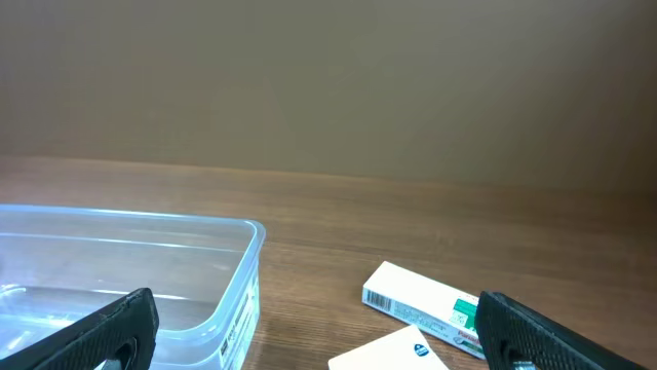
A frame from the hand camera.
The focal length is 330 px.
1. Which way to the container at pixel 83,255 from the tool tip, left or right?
Left
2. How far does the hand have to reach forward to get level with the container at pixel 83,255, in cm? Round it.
~20 cm
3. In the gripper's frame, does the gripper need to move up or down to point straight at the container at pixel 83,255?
Down
